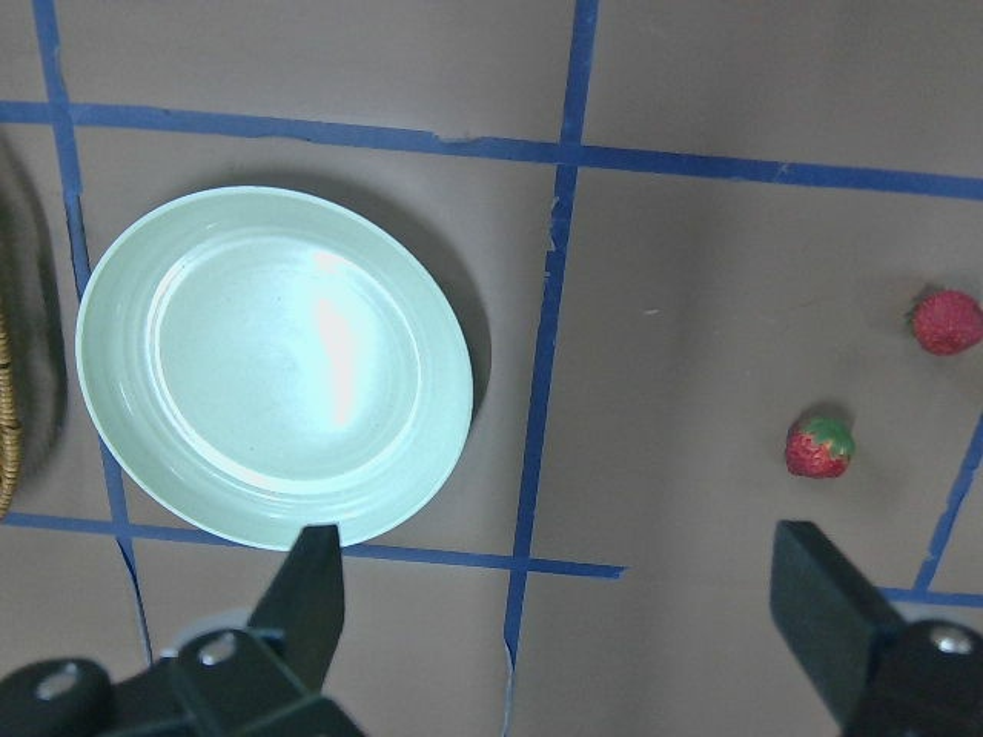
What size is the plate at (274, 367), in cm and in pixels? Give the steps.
True size ≈ 19.4 cm
Edges: (79, 368), (469, 368)
Size in the image = 469 - 79 = 390 px
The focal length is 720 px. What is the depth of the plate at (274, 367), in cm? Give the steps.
Depth = focal length × true size / size in the image = 720 × 19.4 / 390 = 35.8 cm
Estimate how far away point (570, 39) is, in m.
0.313
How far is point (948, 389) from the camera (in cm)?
37.4
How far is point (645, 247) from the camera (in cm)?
34.9
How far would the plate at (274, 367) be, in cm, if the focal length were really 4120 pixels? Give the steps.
Depth = focal length × true size / size in the image = 4120 × 19.4 / 390 = 204.9 cm
